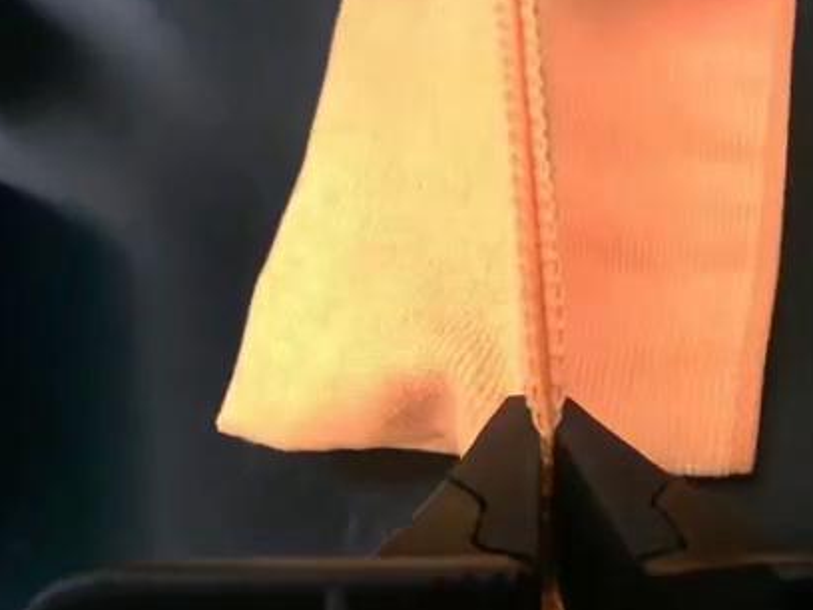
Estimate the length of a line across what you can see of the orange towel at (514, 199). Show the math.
Real span ~ 13.3 cm
Edges: (298, 186), (779, 216)
Apparent span = sqrt((779 - 298)**2 + (216 - 186)**2) = 482 px
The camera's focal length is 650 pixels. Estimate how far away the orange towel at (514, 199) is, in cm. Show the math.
Depth = focal length * real span / apparent span = 650 * 13.3 / 482 = 17.9 cm
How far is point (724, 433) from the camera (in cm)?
14.1
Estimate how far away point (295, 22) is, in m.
0.268
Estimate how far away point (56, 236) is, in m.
0.274
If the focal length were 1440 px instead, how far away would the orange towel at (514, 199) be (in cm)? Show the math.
Depth = focal length * real span / apparent span = 1440 * 13.3 / 482 = 39.7 cm
